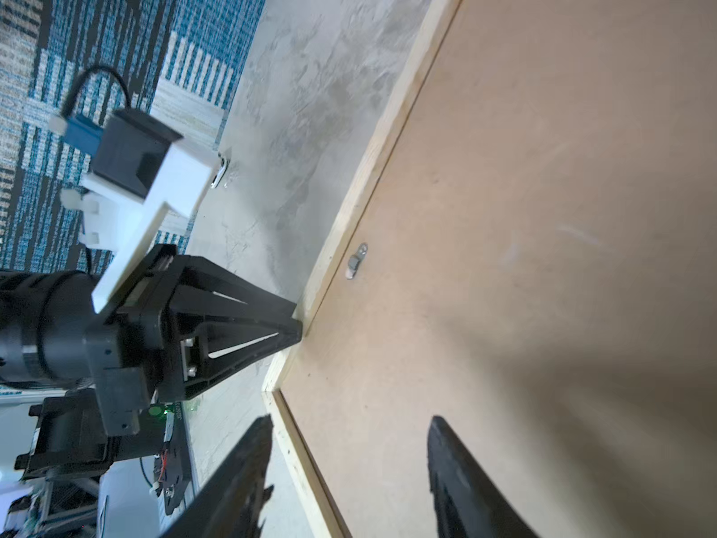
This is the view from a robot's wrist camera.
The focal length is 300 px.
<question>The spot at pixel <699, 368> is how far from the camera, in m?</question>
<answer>Approx. 0.088 meters</answer>
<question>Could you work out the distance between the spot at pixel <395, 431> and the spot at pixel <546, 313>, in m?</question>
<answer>Approx. 0.087 meters</answer>
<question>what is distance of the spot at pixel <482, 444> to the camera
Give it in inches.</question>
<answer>Approx. 4.8 inches</answer>
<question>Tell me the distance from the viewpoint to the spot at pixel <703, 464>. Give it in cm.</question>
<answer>Approx. 8.4 centimeters</answer>
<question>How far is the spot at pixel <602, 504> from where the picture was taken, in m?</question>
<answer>Approx. 0.096 meters</answer>
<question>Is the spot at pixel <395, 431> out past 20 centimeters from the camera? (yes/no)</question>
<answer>No</answer>
